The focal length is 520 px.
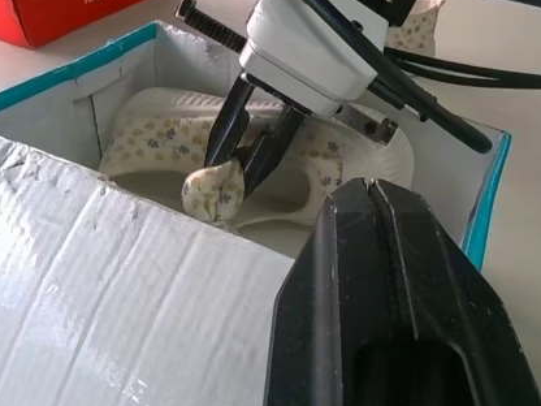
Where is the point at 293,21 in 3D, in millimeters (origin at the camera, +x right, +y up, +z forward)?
(9, 69, 192)

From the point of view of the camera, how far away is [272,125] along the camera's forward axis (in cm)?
25.2

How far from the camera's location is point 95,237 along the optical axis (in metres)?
0.168

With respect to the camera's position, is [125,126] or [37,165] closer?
[37,165]

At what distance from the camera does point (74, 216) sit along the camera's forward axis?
0.173 metres

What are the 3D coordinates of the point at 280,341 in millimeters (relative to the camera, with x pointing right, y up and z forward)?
(1, -17, 65)

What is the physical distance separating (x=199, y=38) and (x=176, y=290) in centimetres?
18.2

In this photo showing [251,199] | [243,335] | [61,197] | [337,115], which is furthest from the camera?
[251,199]

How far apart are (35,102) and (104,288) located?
12.7cm

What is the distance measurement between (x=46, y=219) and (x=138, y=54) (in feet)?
0.492

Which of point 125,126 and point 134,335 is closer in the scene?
point 134,335

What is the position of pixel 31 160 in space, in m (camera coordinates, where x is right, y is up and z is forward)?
(-0.083, 0.015, 0.186)

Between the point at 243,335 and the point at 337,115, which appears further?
the point at 337,115

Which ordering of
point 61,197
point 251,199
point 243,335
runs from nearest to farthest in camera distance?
1. point 243,335
2. point 61,197
3. point 251,199

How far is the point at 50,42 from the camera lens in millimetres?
465

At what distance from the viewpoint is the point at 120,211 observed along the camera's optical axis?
0.169 meters

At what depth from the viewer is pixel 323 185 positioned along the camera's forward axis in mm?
260

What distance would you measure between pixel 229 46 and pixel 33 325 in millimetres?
160

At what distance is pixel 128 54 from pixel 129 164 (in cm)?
6.2

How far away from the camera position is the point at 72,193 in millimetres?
177

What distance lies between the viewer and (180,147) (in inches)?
10.94

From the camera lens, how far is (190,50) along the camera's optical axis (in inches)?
11.65

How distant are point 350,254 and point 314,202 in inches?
7.86
